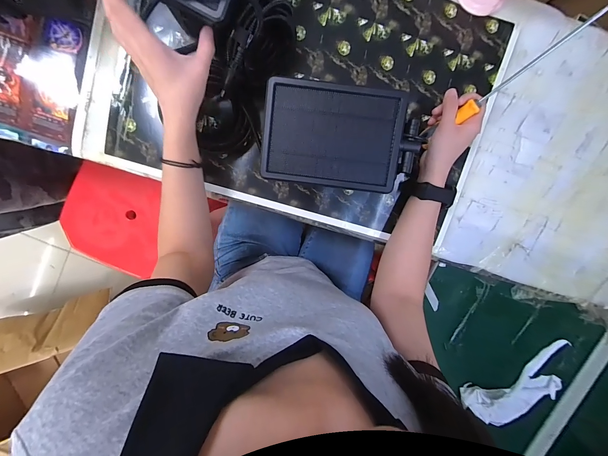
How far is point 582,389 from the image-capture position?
0.555 meters

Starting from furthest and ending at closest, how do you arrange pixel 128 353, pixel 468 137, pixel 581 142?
1. pixel 581 142
2. pixel 468 137
3. pixel 128 353

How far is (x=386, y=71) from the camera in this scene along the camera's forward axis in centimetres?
43.8

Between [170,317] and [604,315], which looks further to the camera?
[604,315]

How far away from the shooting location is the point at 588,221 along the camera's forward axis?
48.6cm

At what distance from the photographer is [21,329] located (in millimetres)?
941

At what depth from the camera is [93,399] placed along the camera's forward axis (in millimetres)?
177

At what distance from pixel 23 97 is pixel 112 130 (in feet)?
0.398

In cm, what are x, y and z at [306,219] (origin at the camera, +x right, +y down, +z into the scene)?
(0.4, -1.4, 47.8)

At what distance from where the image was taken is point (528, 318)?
535 millimetres

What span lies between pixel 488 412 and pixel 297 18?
782 mm

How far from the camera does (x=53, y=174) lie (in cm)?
75.3

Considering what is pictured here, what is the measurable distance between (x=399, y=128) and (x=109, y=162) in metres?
0.440

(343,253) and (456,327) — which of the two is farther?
(343,253)

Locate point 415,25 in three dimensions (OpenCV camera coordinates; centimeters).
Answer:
(17.3, -31.5, 42.7)

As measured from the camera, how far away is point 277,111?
32.6 cm

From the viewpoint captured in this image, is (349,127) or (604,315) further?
(604,315)

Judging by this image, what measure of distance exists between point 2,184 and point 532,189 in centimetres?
105.9

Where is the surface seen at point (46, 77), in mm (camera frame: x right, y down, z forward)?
(-459, -268, 489)

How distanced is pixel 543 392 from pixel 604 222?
13.71 inches

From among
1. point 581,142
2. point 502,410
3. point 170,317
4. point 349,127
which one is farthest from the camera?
point 502,410

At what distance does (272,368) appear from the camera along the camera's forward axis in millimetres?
220

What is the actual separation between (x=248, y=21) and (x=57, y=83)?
1.370 ft
